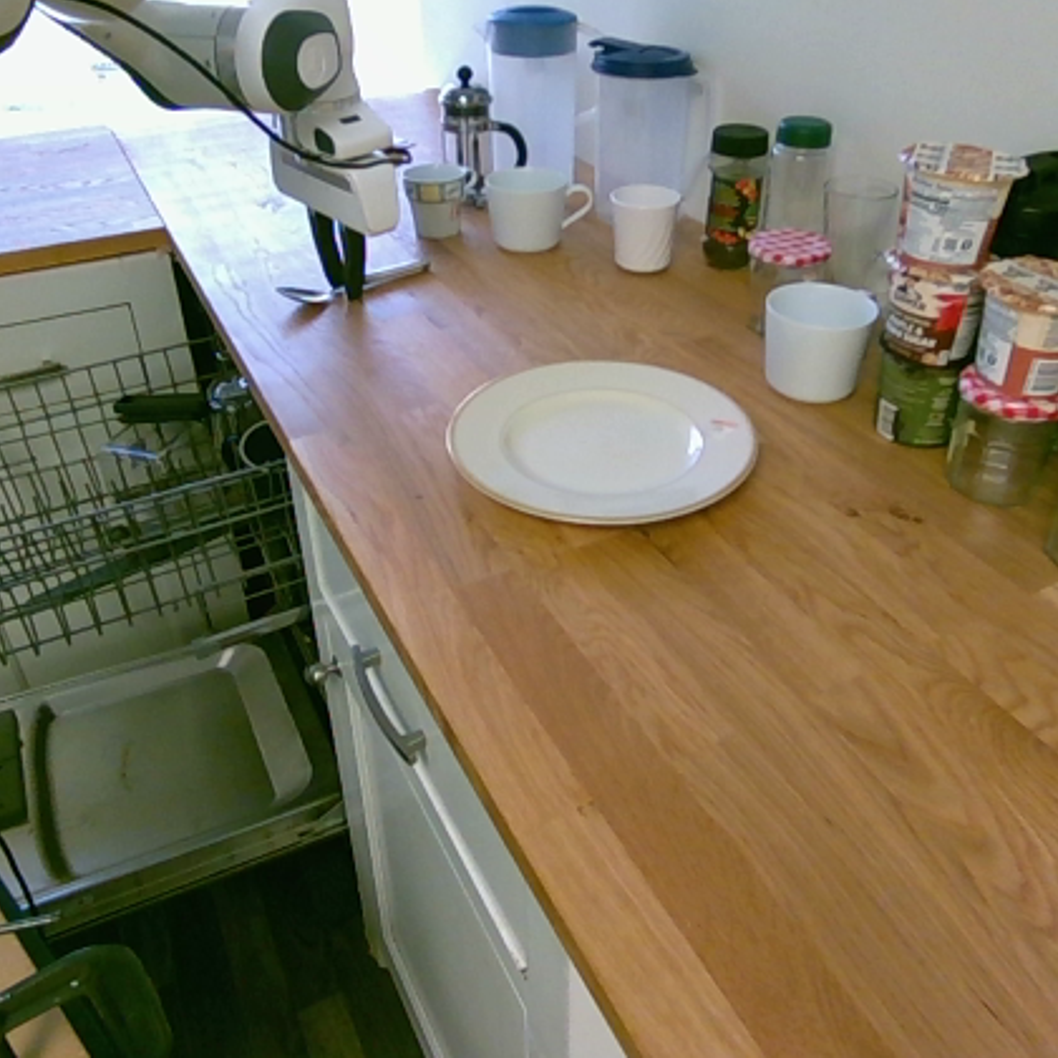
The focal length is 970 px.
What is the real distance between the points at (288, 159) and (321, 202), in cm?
7.3
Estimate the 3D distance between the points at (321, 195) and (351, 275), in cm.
9.0
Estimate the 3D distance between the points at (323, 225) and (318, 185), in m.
0.060
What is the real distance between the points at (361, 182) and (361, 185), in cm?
0.2
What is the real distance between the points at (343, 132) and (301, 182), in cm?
12.7
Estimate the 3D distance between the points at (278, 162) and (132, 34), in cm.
25.7
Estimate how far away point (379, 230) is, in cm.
98.4
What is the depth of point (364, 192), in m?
0.958
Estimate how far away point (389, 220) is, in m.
0.986
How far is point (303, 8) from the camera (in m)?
0.877
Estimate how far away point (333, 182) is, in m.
1.001
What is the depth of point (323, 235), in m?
1.081
